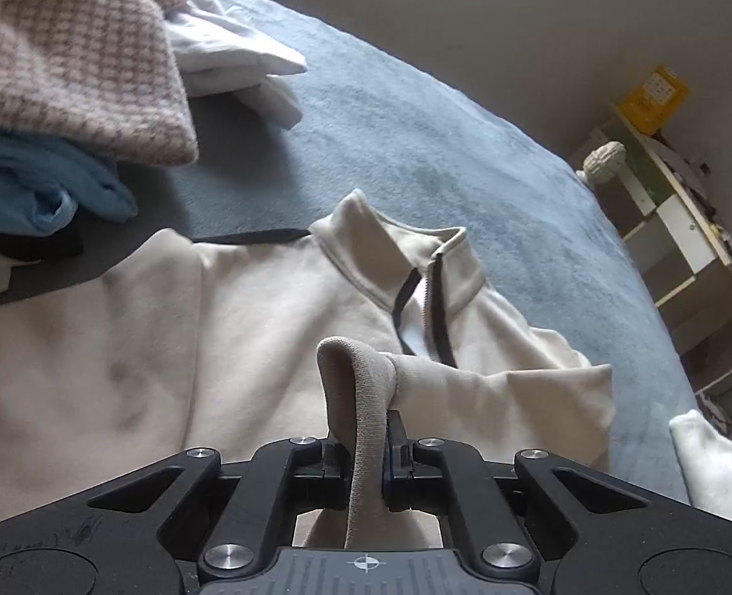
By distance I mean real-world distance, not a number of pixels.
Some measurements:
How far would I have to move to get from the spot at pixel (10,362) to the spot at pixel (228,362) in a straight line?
Straight line: 131 mm.
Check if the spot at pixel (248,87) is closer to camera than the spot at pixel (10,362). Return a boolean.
False
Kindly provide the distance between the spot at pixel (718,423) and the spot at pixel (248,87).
Around 1689 mm, point to point.
